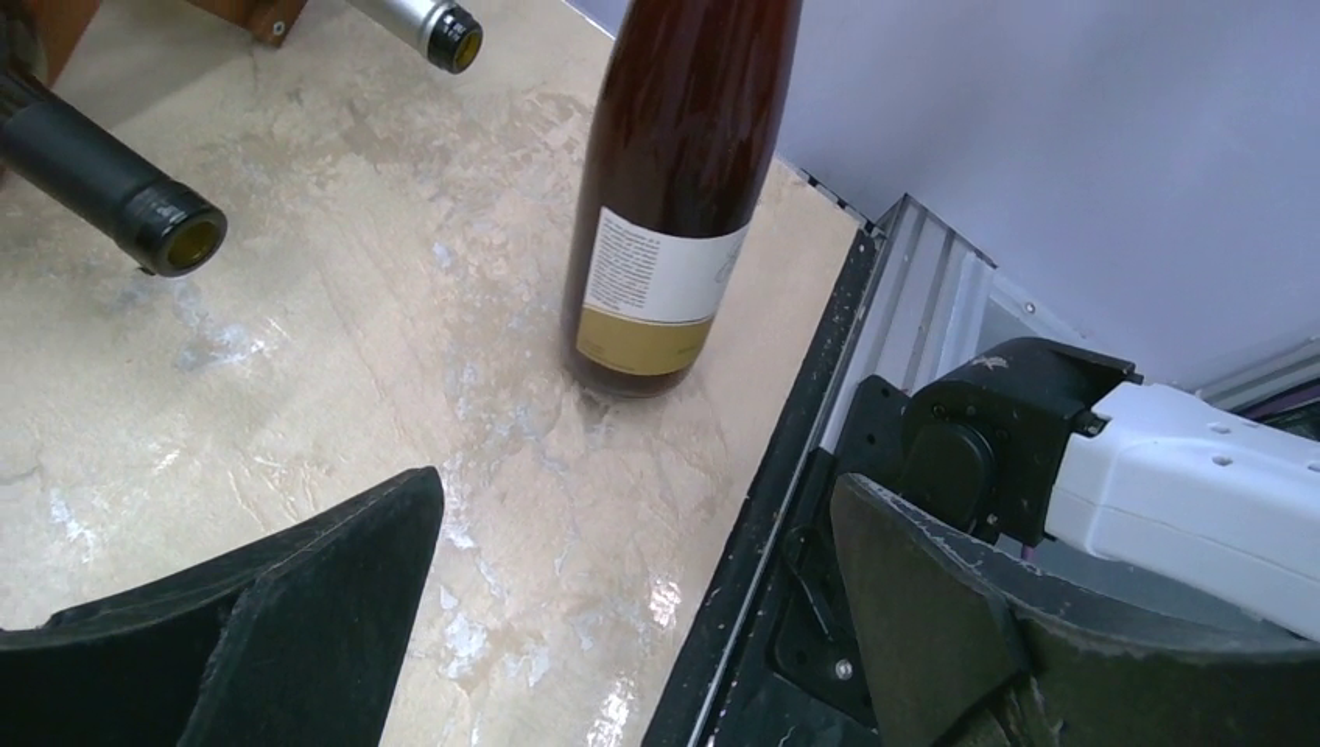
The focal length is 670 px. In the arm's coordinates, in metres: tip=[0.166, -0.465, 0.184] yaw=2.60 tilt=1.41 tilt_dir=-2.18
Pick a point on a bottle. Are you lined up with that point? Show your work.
Bottle: at (690, 108)
Going straight down, the gripper lands at: (495, 633)
Offset right in the picture ≈ 0.017 m
Offset up in the picture ≈ 0.146 m
Picture right, in the arm's axes = (cos(yaw), sin(yaw)) = (cos(2.60), sin(2.60)) = (-0.857, 0.516)
Picture up, in the arm's axes = (-sin(yaw), cos(yaw)) = (-0.516, -0.857)
Move = offset right × picture right + offset up × picture up = 0.017 × (-0.857, 0.516) + 0.146 × (-0.516, -0.857) = (-0.090, -0.116) m
Target = tip + move = (0.166, -0.465) + (-0.090, -0.116) = (0.076, -0.581) m
Length of the move = √((-0.090)² + (-0.116)²) = 0.147 m
Lined up (within 0.02 m)? 0.147 ≥ 0.02, so no
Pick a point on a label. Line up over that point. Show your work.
Label: at (657, 276)
Going straight down, the gripper lands at: (495, 633)
Offset right in the picture ≈ 0.034 m
Offset up in the picture ≈ 0.130 m
Picture right, in the arm's axes = (cos(yaw), sin(yaw)) = (cos(2.60), sin(2.60)) = (-0.857, 0.516)
Picture up, in the arm's axes = (-sin(yaw), cos(yaw)) = (-0.516, -0.857)
Move = offset right × picture right + offset up × picture up = 0.034 × (-0.857, 0.516) + 0.130 × (-0.516, -0.857) = (-0.096, -0.094) m
Target = tip + move = (0.166, -0.465) + (-0.096, -0.094) = (0.070, -0.559) m
Length of the move = √((-0.096)² + (-0.094)²) = 0.134 m
Already lined up (within 0.02 m)? 0.134 ≥ 0.02, so no
